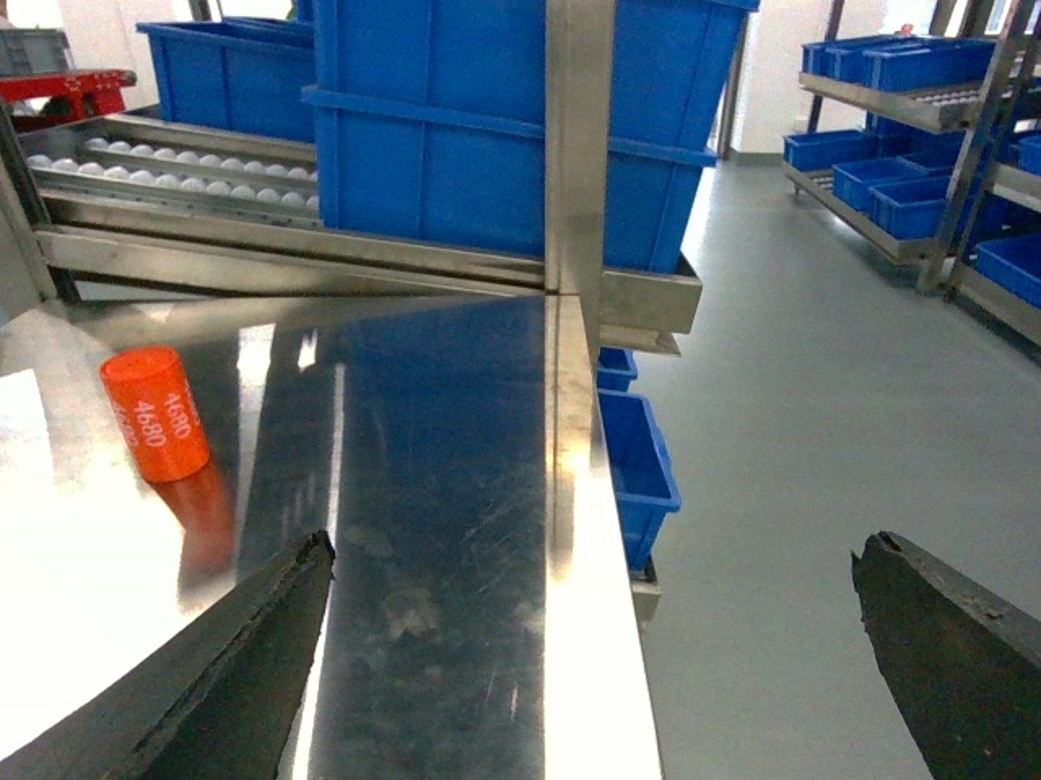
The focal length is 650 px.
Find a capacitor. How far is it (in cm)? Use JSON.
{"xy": [155, 413], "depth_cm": 42.3}
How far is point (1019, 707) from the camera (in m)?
0.069
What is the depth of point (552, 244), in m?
0.723
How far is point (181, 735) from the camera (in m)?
0.068
